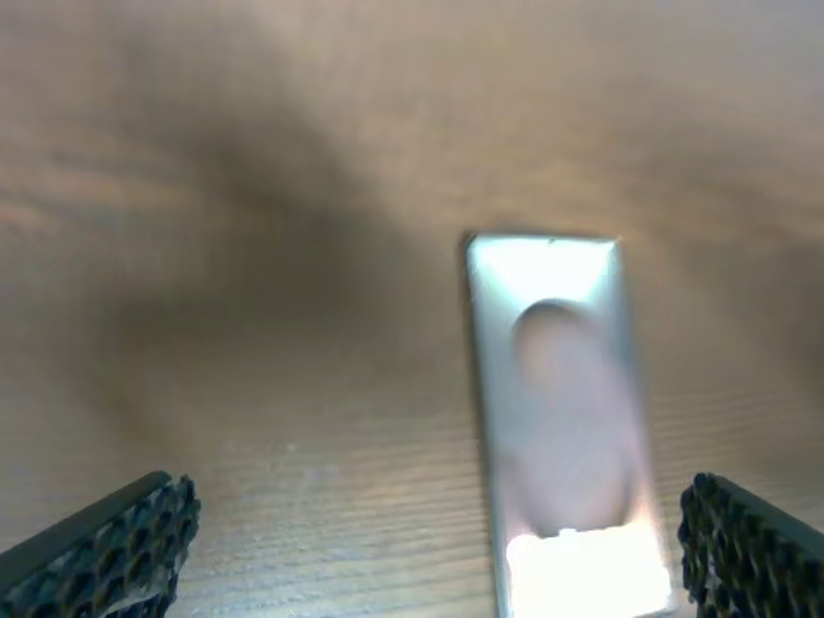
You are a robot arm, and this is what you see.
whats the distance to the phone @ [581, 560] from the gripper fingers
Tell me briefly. roughly 15.2 centimetres
